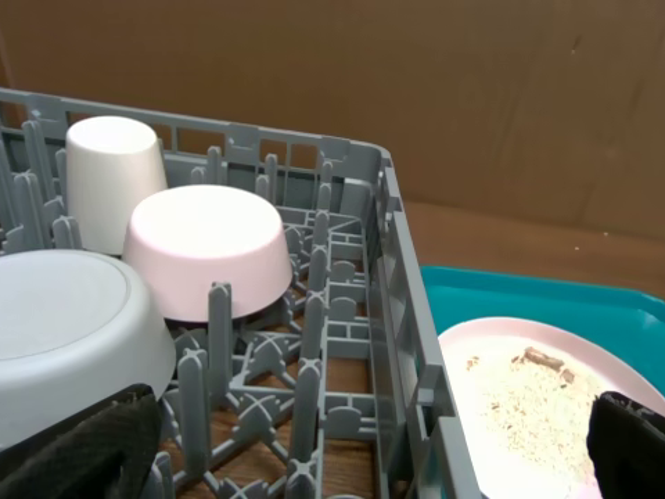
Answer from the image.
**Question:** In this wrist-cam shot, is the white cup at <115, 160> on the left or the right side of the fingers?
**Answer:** Left, no doubt.

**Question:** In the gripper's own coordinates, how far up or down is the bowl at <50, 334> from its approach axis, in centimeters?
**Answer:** The gripper should go 4.8 cm down.

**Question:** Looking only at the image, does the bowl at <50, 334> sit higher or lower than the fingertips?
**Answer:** The bowl at <50, 334> is higher in the image.

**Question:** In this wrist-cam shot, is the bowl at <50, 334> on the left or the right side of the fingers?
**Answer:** Left, no doubt.

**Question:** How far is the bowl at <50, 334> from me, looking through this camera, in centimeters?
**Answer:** Approximately 19.7 cm.

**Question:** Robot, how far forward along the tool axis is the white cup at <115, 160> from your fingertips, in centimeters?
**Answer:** 22.8 cm in the pointing direction.

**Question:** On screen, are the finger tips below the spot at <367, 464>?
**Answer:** No.

